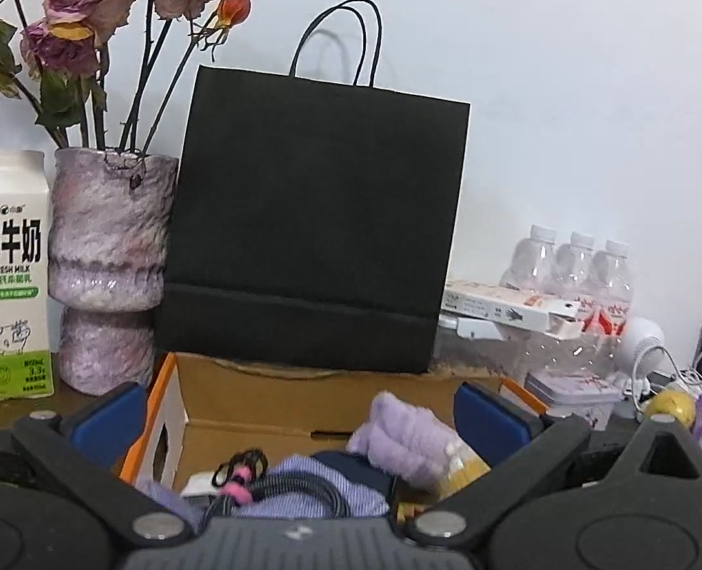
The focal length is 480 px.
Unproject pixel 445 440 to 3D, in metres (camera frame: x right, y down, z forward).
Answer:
(0.075, 0.120, 0.355)

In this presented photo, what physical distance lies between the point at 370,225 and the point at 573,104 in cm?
35.6

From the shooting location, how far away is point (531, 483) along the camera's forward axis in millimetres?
74

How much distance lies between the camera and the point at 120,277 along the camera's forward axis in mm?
402

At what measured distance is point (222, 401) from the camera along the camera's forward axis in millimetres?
420

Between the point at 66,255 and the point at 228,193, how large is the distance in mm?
162

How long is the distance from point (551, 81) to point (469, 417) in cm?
55.9

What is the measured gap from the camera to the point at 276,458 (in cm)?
39.7

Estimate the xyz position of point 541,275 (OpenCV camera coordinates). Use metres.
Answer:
(0.239, -0.011, 0.573)

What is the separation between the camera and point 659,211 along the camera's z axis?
1.995 feet

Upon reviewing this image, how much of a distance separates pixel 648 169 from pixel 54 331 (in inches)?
31.21

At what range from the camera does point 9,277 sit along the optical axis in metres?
0.35

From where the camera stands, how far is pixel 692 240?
0.63 metres

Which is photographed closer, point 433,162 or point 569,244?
point 433,162

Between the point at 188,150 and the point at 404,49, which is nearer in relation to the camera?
the point at 188,150

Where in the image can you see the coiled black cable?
(277,489)

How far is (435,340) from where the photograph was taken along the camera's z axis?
465mm

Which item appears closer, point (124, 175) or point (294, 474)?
point (294, 474)

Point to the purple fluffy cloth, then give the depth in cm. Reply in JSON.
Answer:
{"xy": [400, 440], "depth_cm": 34.1}
